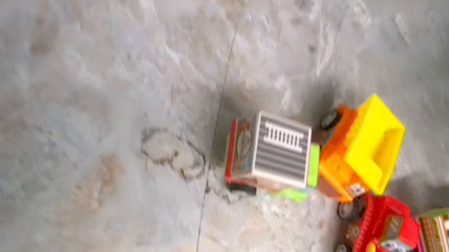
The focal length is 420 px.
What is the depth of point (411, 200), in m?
0.26
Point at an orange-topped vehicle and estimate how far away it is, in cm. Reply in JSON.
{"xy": [361, 133], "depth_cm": 20.8}
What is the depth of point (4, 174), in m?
0.17
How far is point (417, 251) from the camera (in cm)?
24.2
